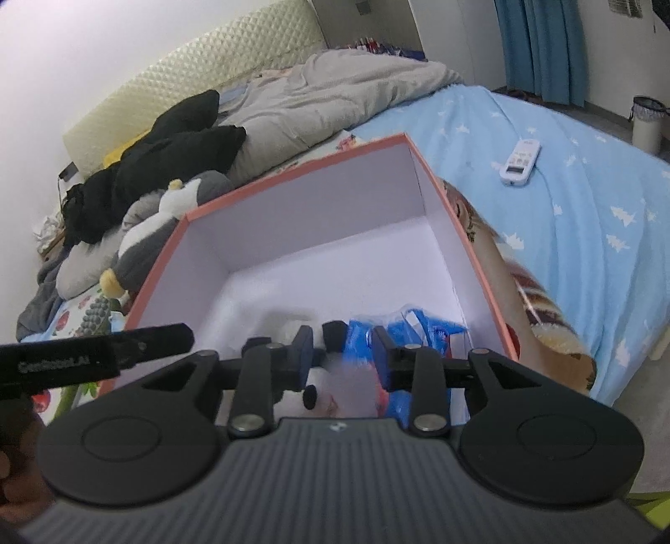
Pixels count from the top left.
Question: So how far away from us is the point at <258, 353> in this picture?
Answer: 9.9 cm

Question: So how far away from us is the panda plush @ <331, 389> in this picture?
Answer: 22.1 cm

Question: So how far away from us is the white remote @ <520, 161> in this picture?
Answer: 38.7 cm

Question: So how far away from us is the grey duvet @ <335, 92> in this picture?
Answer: 74.2 cm

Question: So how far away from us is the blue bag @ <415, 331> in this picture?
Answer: 20.9 cm

